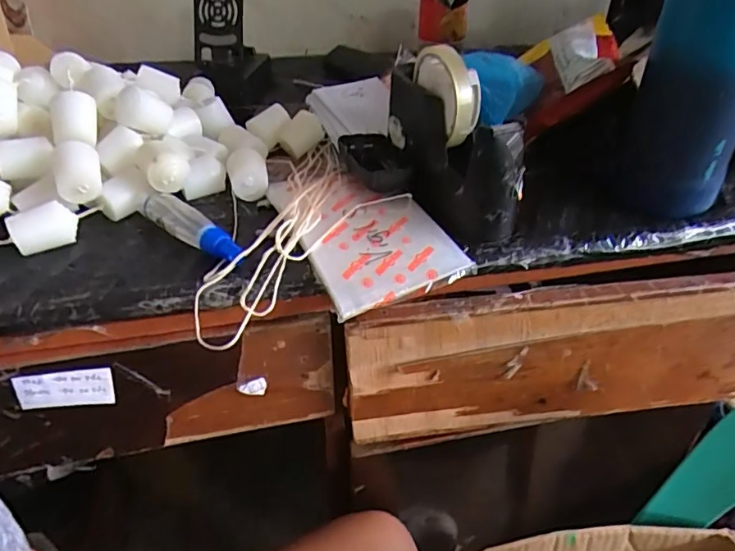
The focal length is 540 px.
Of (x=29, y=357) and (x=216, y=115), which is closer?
(x=29, y=357)

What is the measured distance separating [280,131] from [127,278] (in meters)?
0.25

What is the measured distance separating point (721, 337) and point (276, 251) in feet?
1.32

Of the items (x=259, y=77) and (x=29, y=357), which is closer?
(x=29, y=357)

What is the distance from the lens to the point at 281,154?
59.8 cm

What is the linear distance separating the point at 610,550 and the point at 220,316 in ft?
1.32

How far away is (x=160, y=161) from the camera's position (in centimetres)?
46.6

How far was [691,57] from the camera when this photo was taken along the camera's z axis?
17.65 inches

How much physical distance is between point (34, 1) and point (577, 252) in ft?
3.11

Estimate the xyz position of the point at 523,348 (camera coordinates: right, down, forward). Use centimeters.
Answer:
(13.3, 6.2, 45.6)

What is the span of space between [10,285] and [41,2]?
70.5 cm

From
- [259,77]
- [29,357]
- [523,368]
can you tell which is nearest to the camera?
[29,357]

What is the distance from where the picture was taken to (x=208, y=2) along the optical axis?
2.210ft

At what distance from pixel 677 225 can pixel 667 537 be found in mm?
279

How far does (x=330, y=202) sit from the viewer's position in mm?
491

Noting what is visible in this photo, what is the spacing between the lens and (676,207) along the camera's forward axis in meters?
0.49

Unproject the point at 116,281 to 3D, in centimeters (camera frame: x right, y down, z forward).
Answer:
(-19.5, 0.5, 41.6)

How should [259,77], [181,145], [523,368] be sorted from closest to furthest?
[523,368] → [181,145] → [259,77]

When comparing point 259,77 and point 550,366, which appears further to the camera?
point 259,77

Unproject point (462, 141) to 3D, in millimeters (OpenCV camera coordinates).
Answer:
(86, -121, 484)

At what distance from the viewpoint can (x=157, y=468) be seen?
3.513 ft

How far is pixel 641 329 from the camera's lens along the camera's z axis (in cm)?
46.9

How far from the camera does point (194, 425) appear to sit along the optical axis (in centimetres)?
46.3
